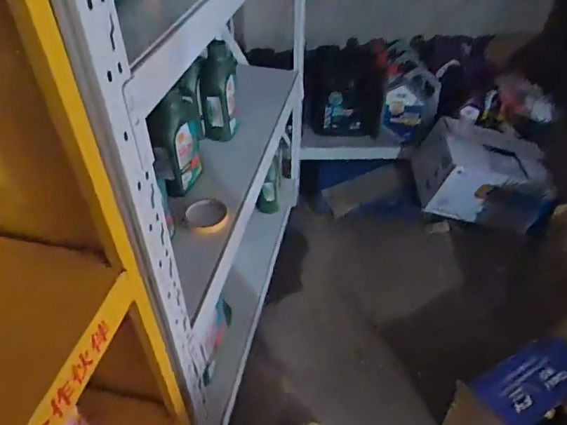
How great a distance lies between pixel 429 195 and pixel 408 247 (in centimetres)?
25.2

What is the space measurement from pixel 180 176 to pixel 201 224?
112 millimetres

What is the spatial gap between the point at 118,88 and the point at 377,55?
5.257 ft

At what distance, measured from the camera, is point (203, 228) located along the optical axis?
2.883ft

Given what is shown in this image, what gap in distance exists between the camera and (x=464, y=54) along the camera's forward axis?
1622 mm

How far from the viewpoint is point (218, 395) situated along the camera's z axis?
43.34 inches

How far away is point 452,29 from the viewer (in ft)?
5.254

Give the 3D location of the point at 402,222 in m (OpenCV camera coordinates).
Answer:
(0.453, 0.039, 1.759)

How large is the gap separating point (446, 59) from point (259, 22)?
71.9 cm

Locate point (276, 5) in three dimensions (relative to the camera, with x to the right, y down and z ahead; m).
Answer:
(-0.025, -0.771, 1.721)

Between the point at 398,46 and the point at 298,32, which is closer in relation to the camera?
the point at 298,32

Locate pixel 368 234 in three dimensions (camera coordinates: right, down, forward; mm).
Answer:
(330, 86, 1786)

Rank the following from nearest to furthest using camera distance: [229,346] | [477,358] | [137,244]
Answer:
[137,244] → [477,358] → [229,346]

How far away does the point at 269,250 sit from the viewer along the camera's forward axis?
1442 mm

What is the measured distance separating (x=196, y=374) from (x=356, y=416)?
0.485 m

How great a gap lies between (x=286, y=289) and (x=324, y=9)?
118.9cm

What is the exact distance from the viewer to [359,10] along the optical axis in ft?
6.015

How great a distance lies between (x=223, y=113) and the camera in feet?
3.528

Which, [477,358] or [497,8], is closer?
[477,358]

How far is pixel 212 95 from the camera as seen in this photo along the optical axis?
1.051m

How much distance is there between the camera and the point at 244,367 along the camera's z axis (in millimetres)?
1186

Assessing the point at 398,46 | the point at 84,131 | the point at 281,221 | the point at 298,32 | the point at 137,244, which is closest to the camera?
the point at 84,131

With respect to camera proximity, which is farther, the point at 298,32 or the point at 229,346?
the point at 298,32
